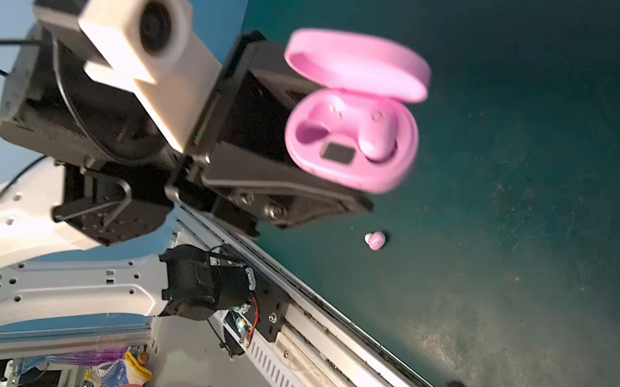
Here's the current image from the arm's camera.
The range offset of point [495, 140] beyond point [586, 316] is 7.0 centimeters.
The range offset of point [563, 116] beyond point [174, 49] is 17.4 centimeters.
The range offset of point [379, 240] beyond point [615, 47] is 12.7 centimeters.
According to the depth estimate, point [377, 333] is 42.2 centimeters from the camera.
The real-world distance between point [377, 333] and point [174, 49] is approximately 36.4 centimeters.
